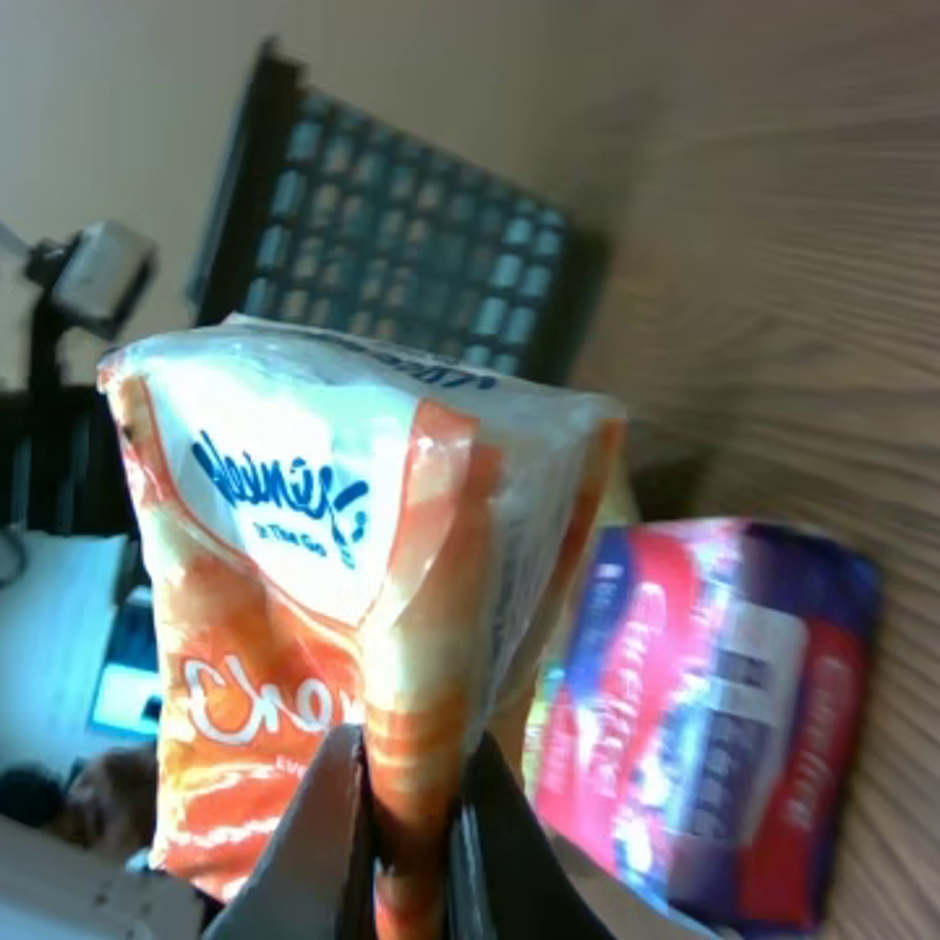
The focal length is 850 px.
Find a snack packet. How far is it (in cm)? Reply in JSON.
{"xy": [711, 680], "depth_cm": 26.1}
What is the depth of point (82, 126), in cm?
92.1
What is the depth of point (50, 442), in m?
0.314
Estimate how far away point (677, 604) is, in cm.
28.9
